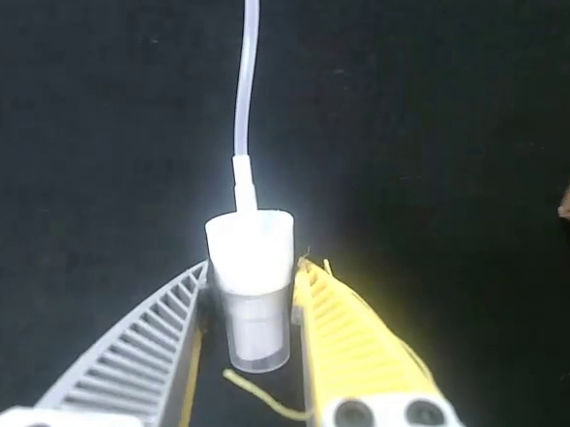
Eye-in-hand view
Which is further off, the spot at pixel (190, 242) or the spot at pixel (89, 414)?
The spot at pixel (190, 242).
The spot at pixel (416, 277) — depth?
19.4 cm.
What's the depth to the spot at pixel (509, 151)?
19.5 cm.
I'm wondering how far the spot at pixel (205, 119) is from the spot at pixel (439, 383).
15.6 cm.
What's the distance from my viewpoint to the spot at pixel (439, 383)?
19.0 cm.
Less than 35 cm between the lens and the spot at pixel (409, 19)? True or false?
True.
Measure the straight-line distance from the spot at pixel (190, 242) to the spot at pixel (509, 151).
14.7 cm.
